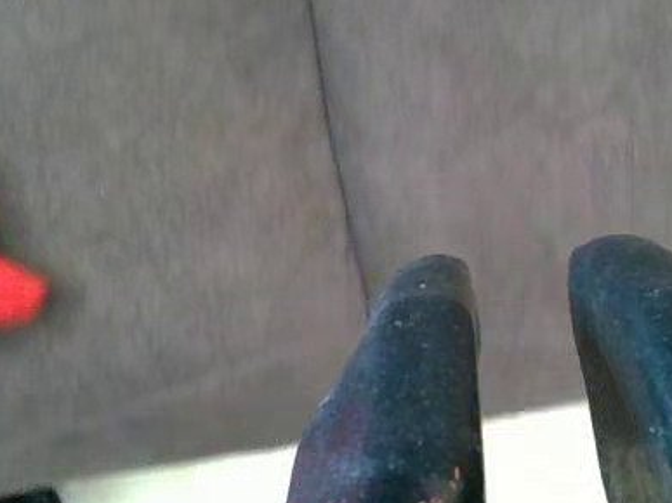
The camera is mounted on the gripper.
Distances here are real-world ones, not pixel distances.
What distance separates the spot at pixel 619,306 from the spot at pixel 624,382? 1.0 centimetres
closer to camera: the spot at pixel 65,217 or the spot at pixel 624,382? the spot at pixel 624,382
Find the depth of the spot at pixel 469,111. 23.1 centimetres
